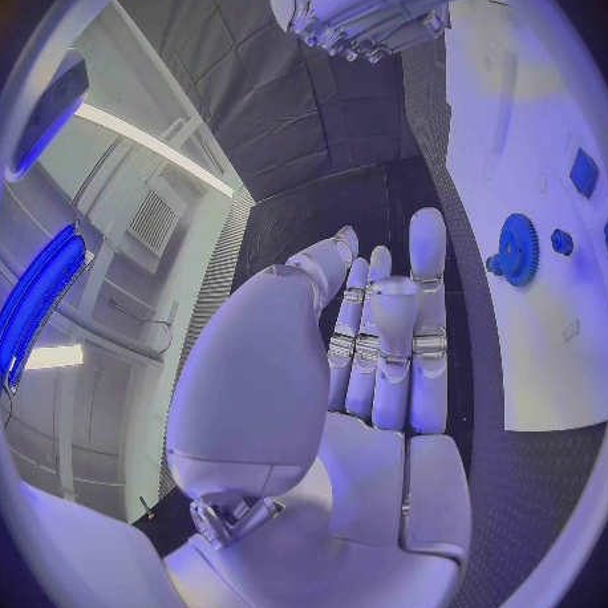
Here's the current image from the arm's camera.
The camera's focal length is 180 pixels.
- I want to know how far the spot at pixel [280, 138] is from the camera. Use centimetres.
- 98.7cm
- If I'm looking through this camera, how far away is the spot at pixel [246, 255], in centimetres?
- 117.5cm
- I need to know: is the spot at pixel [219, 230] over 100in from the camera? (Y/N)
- N
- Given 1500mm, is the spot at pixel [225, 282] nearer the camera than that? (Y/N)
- Y
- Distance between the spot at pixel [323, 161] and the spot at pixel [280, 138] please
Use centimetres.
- 30.8cm
